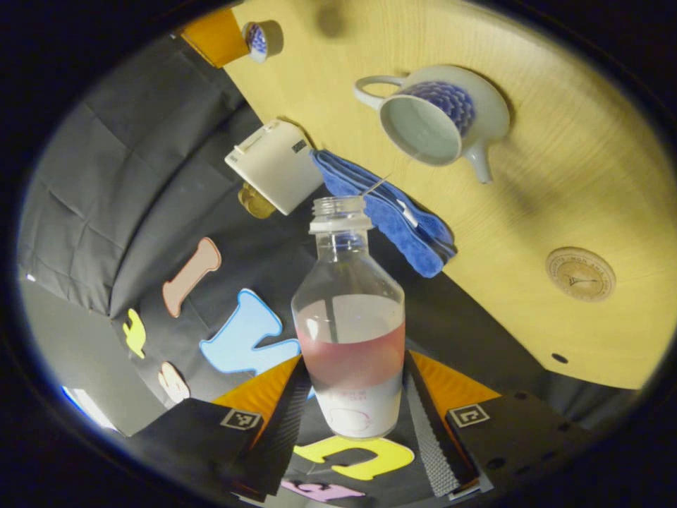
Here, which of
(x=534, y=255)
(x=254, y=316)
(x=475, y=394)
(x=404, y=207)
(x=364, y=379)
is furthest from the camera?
(x=254, y=316)

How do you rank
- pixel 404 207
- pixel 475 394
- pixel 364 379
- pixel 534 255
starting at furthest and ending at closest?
pixel 404 207 > pixel 534 255 > pixel 364 379 > pixel 475 394

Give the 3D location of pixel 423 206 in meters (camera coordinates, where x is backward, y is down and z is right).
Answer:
(-0.361, -0.094, 0.146)

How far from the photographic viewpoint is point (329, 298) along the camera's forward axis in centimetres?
9.8

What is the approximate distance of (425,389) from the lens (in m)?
0.084

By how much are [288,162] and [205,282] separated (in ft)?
1.547

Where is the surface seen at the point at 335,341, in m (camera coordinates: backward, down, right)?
(-0.095, 0.045, -0.002)

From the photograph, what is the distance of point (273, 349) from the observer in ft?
1.681

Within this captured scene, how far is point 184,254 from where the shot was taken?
658mm

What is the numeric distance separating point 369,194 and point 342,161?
0.369 ft

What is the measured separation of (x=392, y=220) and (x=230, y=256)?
469mm

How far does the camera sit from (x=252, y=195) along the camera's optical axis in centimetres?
53.4

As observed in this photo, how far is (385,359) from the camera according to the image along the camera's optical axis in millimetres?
98

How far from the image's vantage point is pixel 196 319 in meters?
0.588

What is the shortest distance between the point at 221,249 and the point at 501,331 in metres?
0.839

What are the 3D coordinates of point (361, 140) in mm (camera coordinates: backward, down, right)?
(-341, -222, 37)

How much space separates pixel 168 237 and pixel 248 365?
1.994 ft

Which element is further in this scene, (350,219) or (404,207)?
(404,207)

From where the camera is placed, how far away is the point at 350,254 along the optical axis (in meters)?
0.105

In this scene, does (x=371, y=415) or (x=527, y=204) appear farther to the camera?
(x=527, y=204)

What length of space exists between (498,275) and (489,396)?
0.347 meters

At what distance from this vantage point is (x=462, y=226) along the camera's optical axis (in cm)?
32.2

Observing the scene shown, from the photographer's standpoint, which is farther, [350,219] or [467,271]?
[467,271]
